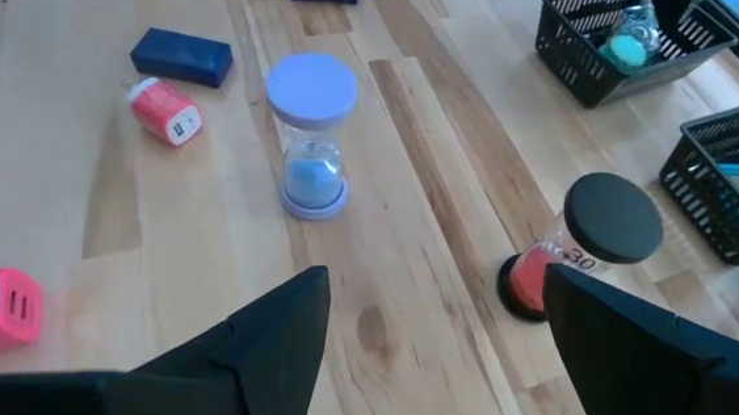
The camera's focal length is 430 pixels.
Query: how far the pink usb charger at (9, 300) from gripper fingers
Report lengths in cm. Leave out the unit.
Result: 22.5
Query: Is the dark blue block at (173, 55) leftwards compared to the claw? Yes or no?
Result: Yes.
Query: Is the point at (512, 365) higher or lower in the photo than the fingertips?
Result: Lower.
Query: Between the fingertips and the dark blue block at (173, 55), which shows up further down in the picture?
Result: The fingertips.
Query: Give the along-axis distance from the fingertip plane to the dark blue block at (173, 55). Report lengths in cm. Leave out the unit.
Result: 23.5
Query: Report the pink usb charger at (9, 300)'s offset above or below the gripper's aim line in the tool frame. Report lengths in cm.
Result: 5.8 down
